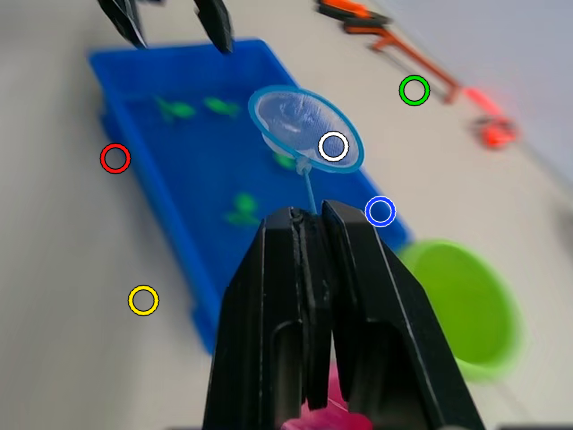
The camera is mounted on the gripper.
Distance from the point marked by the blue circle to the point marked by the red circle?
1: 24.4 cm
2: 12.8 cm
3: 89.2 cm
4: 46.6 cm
1
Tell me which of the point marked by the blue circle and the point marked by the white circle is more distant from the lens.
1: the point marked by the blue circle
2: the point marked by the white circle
1
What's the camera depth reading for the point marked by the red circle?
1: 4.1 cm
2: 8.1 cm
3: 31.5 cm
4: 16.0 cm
3
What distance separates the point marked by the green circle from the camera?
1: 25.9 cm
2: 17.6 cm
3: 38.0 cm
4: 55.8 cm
4
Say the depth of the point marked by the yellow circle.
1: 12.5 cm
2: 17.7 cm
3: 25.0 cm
3
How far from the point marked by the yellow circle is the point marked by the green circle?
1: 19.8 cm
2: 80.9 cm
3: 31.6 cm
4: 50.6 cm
4
